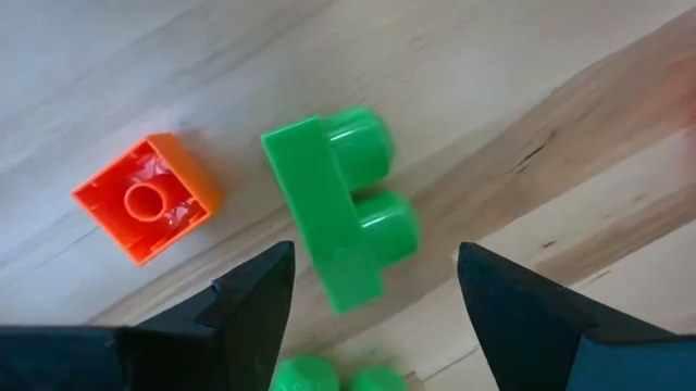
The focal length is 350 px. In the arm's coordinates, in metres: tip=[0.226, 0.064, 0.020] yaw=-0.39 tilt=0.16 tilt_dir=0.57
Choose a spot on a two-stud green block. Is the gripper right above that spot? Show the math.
Two-stud green block: at (330, 152)
Going straight down, the gripper lands at: (378, 249)
Error right in the picture: about -0.016 m
Error up in the picture: about 0.033 m
Picture right, in the arm's axes = (cos(yaw), sin(yaw)) = (cos(-0.39), sin(-0.39)) = (0.925, -0.380)
Picture up, in the arm's axes = (-sin(yaw), cos(yaw)) = (0.380, 0.925)
Move = error right * picture right + error up * picture up = -0.016 * (0.925, -0.380) + 0.033 * (0.380, 0.925) = (-0.002, 0.037) m
Goal = tip + move = (0.226, 0.064) + (-0.002, 0.037) = (0.224, 0.101) m
Distance to move = sqrt((-0.002)^2 + 0.037^2) = 0.037 m
Lined up (within 0.02 m)? 0.037 >= 0.02, so no
